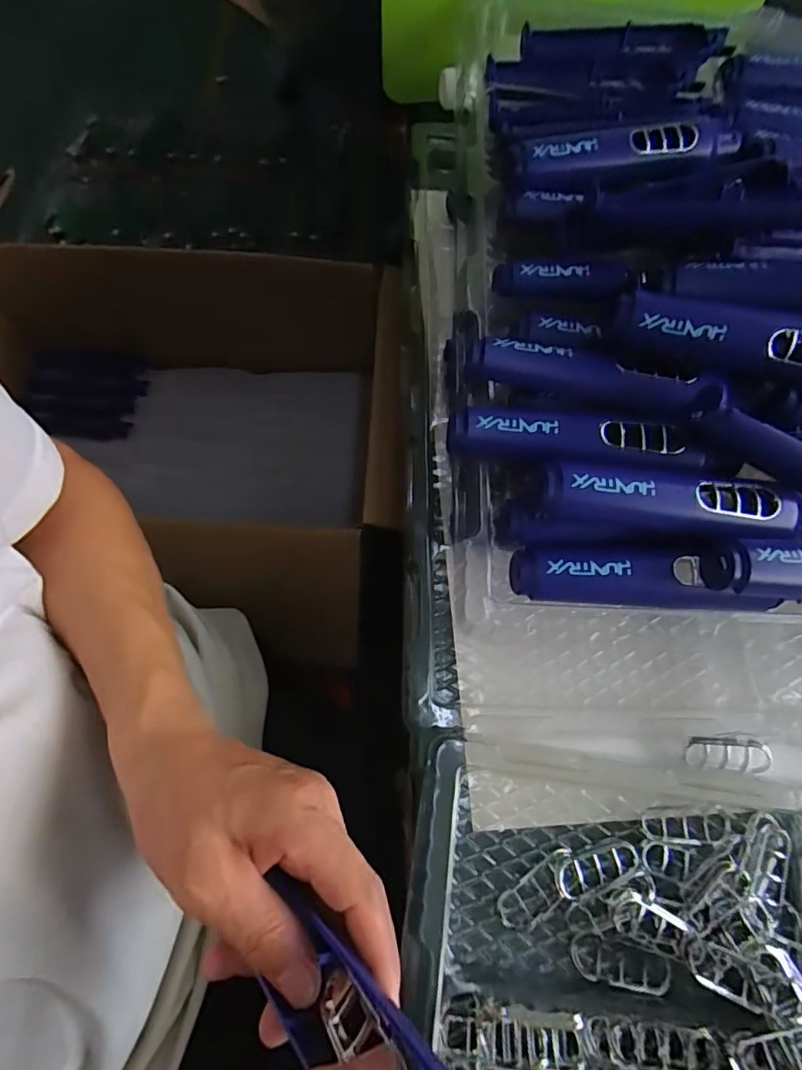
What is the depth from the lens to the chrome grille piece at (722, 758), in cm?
33.3
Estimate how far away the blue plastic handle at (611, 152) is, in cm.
38.4
